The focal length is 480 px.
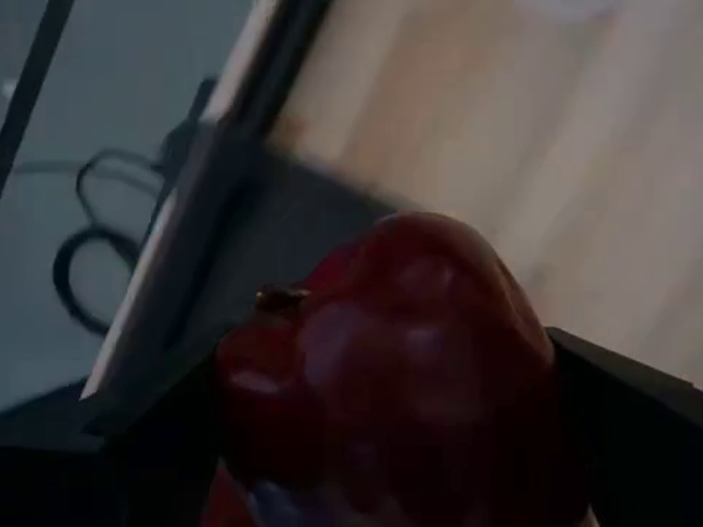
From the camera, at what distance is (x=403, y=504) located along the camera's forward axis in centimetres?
8.4

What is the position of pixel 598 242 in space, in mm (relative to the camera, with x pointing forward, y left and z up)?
(227, -119, 10)

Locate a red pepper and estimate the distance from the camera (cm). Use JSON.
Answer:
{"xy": [385, 365], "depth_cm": 8.0}

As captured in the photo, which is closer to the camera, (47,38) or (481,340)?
(481,340)

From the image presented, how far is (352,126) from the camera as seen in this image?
0.819ft

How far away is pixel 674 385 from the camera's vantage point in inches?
2.95

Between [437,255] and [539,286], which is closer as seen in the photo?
[437,255]

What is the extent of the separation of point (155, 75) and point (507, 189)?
1.209 m

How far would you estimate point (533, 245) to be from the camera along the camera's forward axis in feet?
0.766

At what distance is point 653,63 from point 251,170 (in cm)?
19.9

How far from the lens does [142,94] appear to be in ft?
3.982

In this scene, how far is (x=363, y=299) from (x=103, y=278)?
4.445 feet

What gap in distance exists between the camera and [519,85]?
0.231 meters

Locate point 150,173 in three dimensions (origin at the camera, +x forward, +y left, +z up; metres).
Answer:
(1.215, 0.516, 0.231)

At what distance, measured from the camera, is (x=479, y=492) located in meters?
0.084

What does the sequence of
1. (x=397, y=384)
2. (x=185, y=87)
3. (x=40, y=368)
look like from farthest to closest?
(x=40, y=368) → (x=185, y=87) → (x=397, y=384)

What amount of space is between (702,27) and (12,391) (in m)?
1.683

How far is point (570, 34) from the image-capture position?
0.225m
